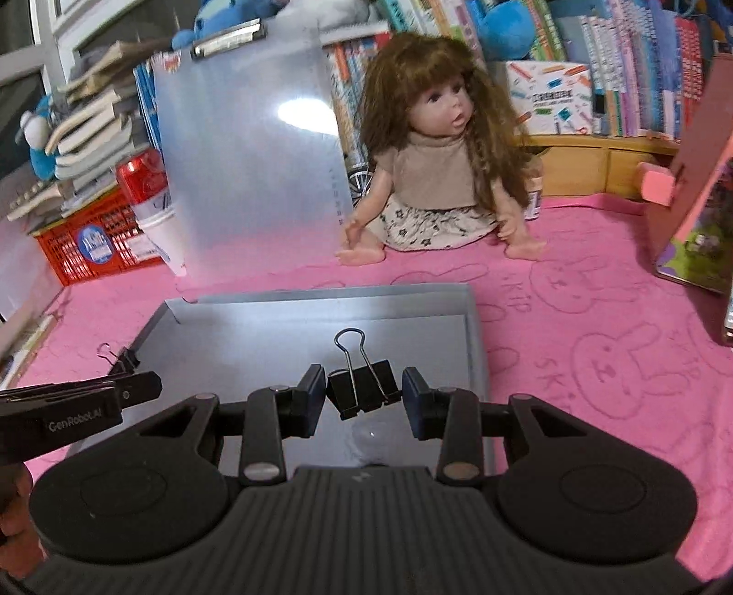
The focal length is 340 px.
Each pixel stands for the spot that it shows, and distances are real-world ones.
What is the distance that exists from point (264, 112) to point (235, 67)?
78 mm

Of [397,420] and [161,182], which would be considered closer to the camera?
[397,420]

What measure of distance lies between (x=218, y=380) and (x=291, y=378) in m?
0.066

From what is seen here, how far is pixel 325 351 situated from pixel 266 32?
1.212 ft

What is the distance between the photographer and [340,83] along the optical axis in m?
0.362

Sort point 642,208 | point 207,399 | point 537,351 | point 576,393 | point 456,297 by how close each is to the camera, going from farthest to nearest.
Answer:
point 642,208 > point 456,297 > point 537,351 > point 576,393 > point 207,399

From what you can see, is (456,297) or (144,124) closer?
(456,297)

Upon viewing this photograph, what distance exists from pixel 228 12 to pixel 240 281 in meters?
0.373

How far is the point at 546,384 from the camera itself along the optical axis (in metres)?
0.206

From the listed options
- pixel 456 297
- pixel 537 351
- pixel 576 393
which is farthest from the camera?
pixel 456 297

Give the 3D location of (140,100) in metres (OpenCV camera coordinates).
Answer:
(-0.307, -0.265, 0.343)

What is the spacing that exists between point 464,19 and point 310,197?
0.315 m

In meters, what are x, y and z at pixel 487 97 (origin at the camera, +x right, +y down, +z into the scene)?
(0.123, -0.191, 0.281)

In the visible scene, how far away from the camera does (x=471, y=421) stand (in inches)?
3.01

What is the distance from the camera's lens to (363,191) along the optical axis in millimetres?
384

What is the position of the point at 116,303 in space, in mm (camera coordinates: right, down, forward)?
(-365, 17, 412)

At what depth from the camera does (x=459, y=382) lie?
0.219 metres

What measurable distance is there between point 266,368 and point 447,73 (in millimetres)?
296

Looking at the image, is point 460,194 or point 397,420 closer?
point 397,420

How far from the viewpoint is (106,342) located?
13.37 inches

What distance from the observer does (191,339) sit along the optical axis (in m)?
0.304

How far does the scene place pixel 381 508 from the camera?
0.156ft

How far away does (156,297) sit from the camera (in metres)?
0.398
